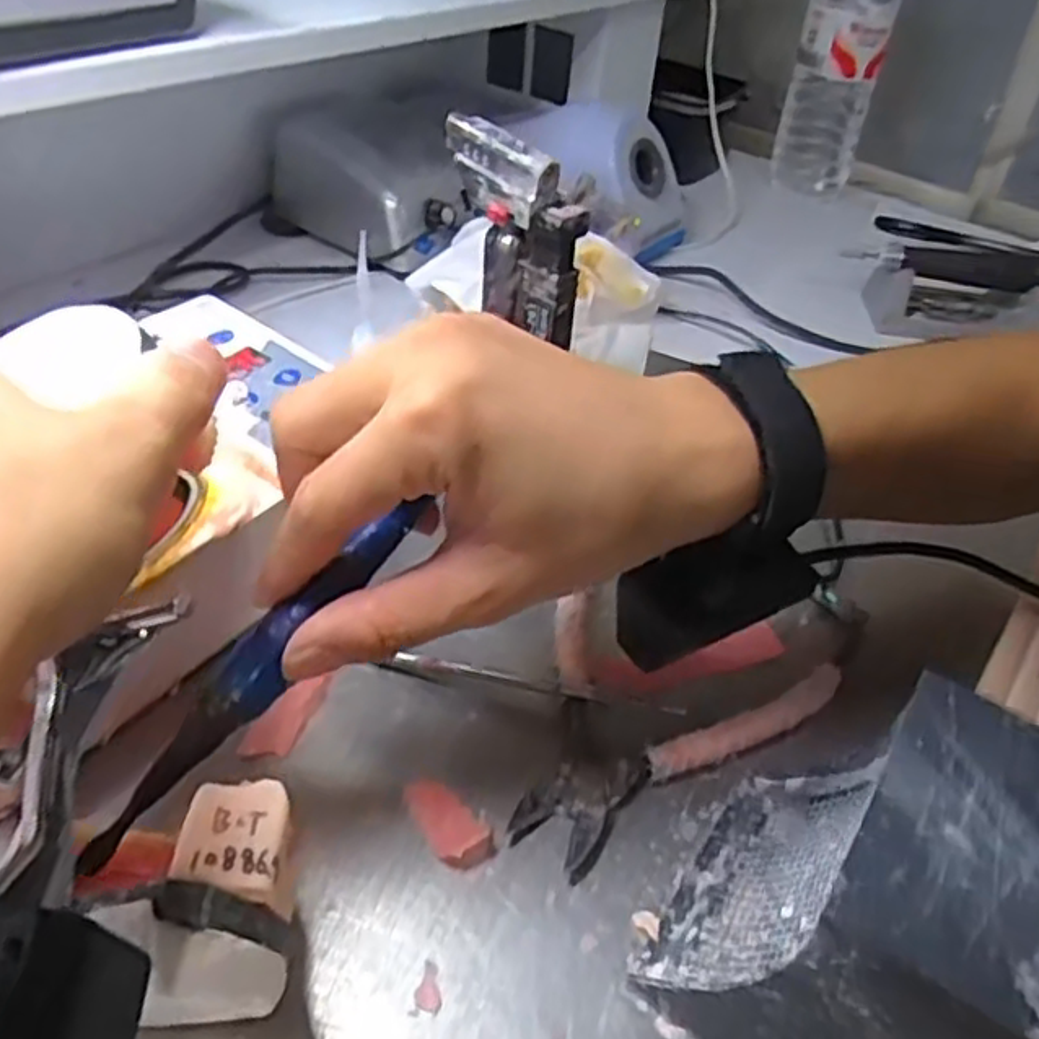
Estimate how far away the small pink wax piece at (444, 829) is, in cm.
28.5
